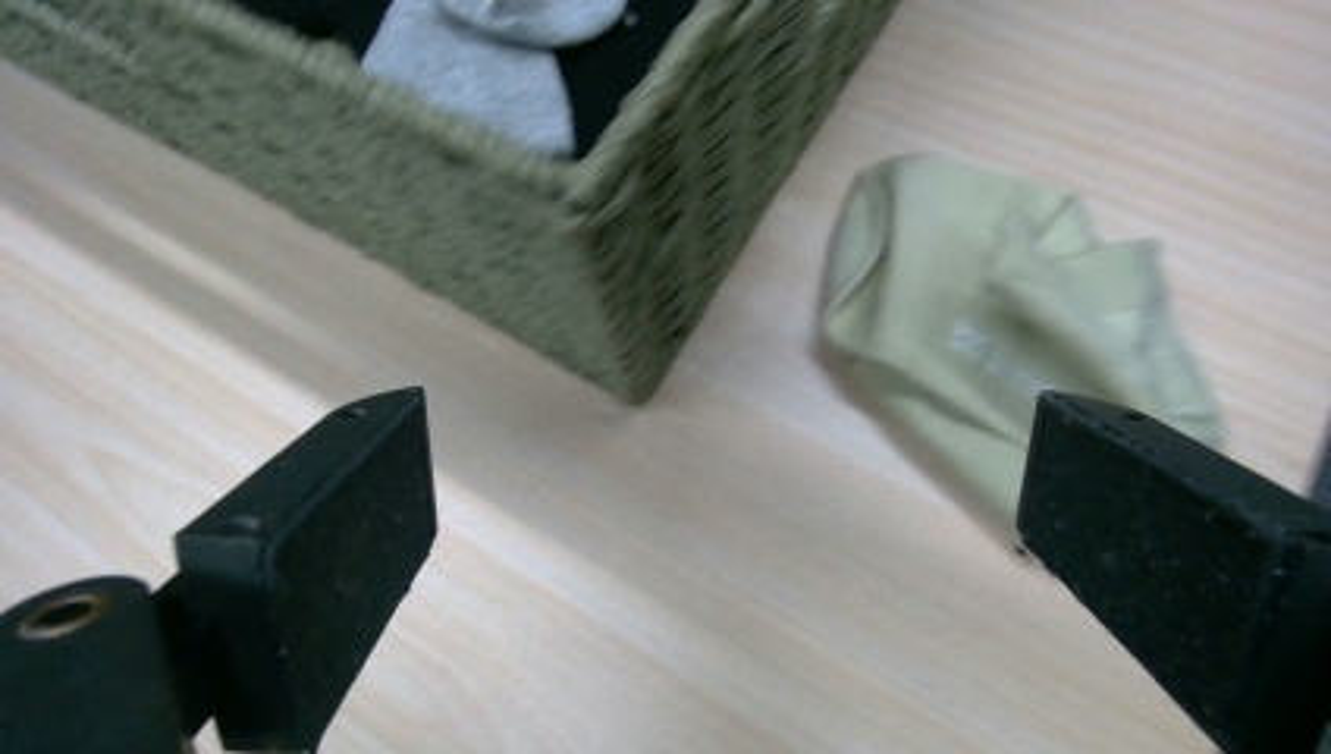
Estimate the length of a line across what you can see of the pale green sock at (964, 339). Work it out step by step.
True span ≈ 9.8 cm
Edges: (844, 388), (1158, 261)
Span in the image = √((1158 − 844)² + (388 − 261)²) = 339 px
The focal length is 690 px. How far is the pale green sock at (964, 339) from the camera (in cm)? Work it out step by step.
Depth = focal length × true span ÷ span in the image = 690 × 9.8 ÷ 339 = 19.9 cm
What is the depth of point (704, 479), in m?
0.21
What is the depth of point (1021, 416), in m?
0.20
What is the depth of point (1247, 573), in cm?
6.2
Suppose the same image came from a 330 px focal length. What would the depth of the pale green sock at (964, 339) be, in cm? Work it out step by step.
Depth = focal length × true span ÷ span in the image = 330 × 9.8 ÷ 339 = 9.5 cm
